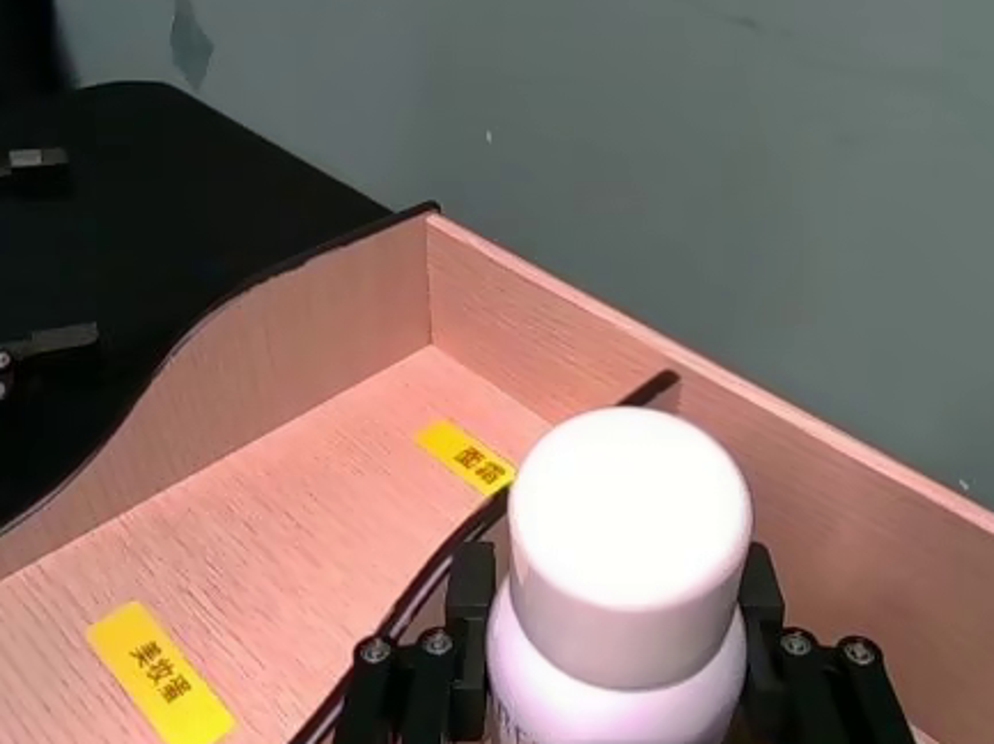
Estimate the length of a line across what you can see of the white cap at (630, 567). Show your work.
True span ~ 3.9 cm
Edges: (630, 409), (630, 687)
Span in pixels = 687 - 409 = 278 px
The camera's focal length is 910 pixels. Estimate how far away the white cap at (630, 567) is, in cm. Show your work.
Depth = focal length * true span / span in pixels = 910 * 3.9 / 278 = 12.8 cm
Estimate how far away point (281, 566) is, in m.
0.247
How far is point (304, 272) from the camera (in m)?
0.274
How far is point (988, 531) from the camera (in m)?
0.198
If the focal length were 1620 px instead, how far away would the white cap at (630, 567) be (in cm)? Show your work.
Depth = focal length * true span / span in pixels = 1620 * 3.9 / 278 = 22.7 cm
